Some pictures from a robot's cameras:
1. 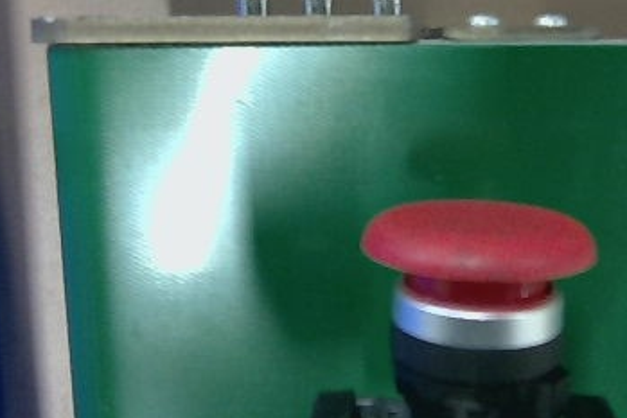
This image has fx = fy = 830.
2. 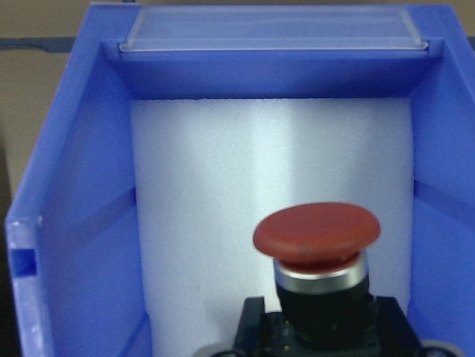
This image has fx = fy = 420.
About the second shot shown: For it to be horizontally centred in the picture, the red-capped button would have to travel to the left.
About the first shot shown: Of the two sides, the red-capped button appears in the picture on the right.
